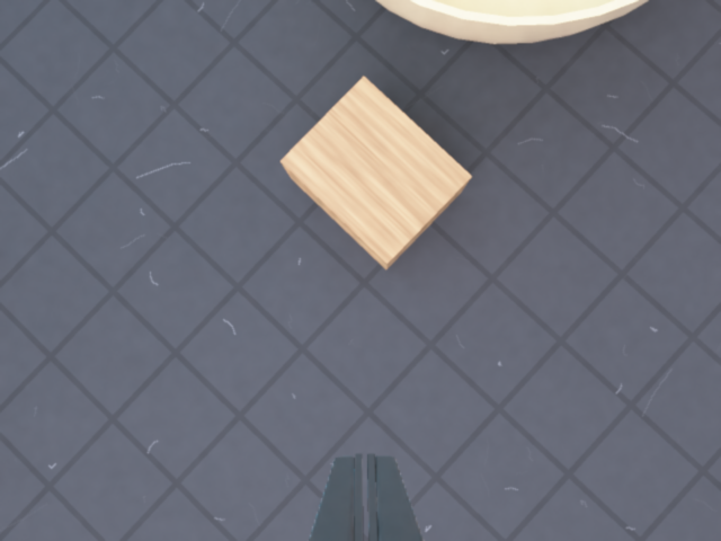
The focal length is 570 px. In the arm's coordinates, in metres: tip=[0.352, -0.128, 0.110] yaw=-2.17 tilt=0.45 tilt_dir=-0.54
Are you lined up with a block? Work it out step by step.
Block: at (375, 173)
Spot straight below the gripper: (372, 383)
Gap right in the picture ≈ 0.004 m
Gap up in the picture ≈ 0.089 m
Picture right, in the arm's axes = (cos(yaw), sin(yaw)) = (cos(-2.17), sin(-2.17)) = (-0.564, -0.826)
Picture up, in the arm's axes = (-sin(yaw), cos(yaw)) = (0.826, -0.564)
Move = gap right × picture right + gap up × picture up = 0.004 × (-0.564, -0.826) + 0.089 × (0.826, -0.564) = (0.071, -0.053) m
Goal = tip + move = (0.352, -0.128) + (0.071, -0.053) = (0.423, -0.181) m
Distance to move = √(0.071² + (-0.053)²) = 0.089 m
Lined up (within 0.02 m)? 0.089 ≥ 0.02, so no
